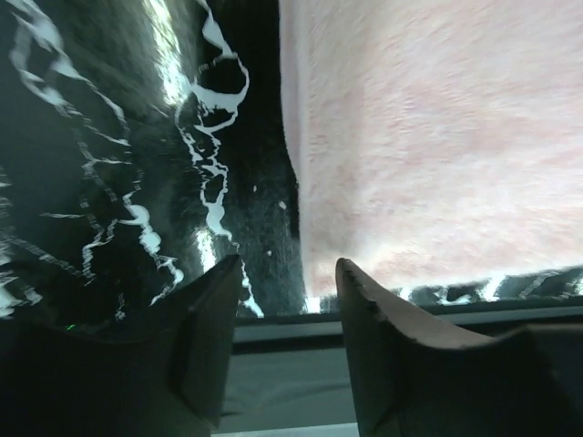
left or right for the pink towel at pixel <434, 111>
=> right
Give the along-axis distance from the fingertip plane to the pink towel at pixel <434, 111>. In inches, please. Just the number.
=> 1.3
